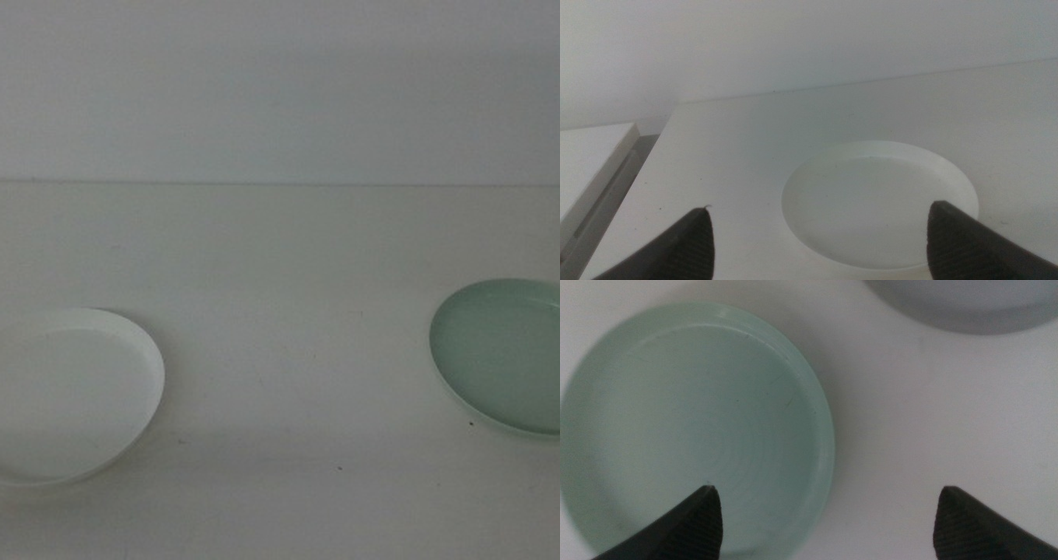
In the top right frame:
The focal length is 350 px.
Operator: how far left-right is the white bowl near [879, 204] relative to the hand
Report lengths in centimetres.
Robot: right: 6.5 centimetres
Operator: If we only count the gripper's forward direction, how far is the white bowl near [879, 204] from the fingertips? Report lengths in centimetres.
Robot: 19.8 centimetres
